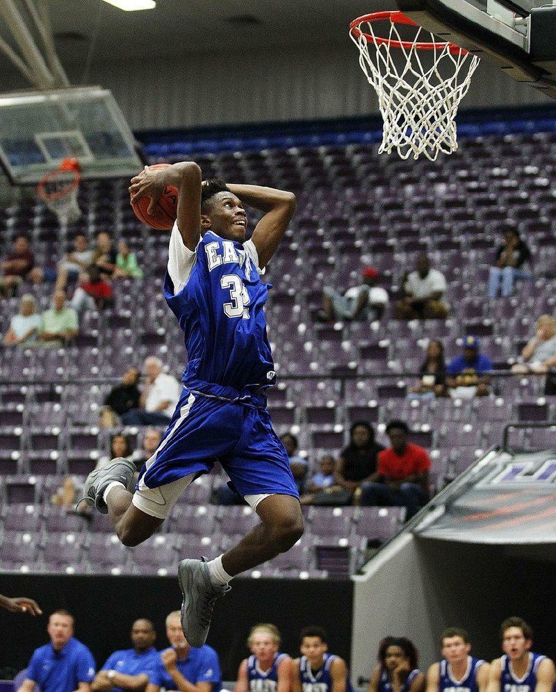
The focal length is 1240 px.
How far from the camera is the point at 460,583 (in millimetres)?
10938

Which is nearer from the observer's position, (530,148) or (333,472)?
(333,472)

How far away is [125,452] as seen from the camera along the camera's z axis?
38.4 ft

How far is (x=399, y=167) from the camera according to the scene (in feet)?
67.1

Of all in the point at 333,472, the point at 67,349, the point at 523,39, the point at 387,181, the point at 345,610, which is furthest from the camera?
the point at 387,181

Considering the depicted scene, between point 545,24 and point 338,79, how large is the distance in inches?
753

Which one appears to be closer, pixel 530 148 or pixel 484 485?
pixel 484 485

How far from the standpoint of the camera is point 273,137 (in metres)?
24.7

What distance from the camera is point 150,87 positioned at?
25797 millimetres

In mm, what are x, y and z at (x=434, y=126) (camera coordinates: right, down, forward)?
(808, -1136, 6406)

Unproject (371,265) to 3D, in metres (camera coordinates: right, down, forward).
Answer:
(1.25, -1.08, 16.58)

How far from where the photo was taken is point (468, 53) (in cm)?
607

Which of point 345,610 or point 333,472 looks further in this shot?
point 333,472

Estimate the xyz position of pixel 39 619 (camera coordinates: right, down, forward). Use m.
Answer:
(-2.04, 2.34, 10.59)

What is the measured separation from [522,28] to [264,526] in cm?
275

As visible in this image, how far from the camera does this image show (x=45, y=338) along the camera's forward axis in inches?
629

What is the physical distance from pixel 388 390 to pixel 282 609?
3.83 m

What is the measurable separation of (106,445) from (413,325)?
3.83 meters

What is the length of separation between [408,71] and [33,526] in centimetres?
675

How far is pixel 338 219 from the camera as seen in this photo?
61.2 ft

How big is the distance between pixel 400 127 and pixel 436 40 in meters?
1.35

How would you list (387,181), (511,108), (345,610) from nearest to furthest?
(345,610)
(387,181)
(511,108)

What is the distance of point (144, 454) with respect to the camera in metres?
12.2
